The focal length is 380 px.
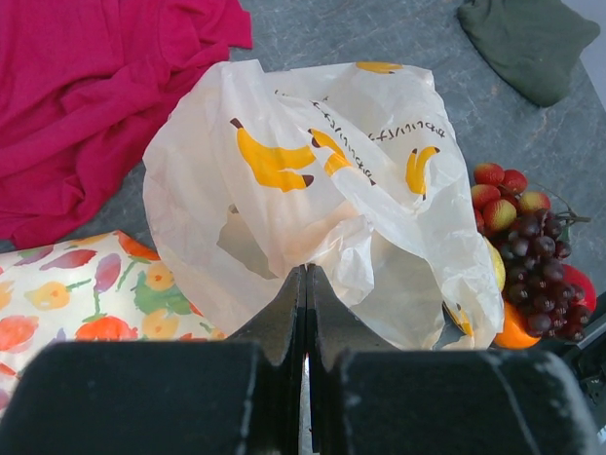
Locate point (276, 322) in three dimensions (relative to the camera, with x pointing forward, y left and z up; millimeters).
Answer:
(90, 6, -23)

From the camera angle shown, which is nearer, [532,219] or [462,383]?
[462,383]

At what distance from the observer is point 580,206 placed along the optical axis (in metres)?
0.620

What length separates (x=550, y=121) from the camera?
2.107 ft

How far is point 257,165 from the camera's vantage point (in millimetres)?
187

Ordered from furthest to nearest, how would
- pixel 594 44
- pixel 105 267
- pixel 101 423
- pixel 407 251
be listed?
pixel 594 44, pixel 105 267, pixel 407 251, pixel 101 423

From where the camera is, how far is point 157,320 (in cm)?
33.1

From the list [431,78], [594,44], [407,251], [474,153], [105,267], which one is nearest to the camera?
[407,251]

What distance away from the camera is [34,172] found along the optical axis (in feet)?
1.125

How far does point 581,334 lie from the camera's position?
43.2 cm

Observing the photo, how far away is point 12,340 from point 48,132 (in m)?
0.178

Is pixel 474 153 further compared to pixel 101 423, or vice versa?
pixel 474 153

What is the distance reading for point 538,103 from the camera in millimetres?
624

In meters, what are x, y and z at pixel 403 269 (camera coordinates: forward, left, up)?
(0.298, -0.079, -0.033)

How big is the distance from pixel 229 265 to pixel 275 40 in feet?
1.247

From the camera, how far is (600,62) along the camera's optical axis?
712mm

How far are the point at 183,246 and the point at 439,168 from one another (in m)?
0.234

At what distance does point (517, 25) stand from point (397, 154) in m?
0.471

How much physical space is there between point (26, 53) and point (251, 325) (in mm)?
412

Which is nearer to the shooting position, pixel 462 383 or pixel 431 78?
pixel 462 383

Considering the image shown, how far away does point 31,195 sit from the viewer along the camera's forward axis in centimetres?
34.0

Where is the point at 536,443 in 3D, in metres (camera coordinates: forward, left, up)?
(0.029, -0.018, -0.017)

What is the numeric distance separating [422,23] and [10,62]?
1.755ft
